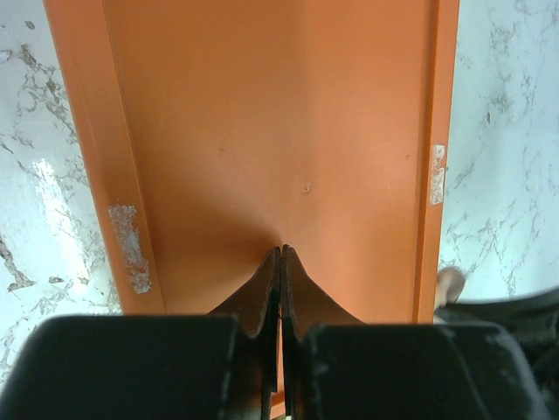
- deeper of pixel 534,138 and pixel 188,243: pixel 534,138
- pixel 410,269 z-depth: 0.191m
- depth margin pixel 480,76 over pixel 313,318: 0.296m
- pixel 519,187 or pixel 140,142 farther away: pixel 519,187
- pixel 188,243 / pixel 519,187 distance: 0.483m
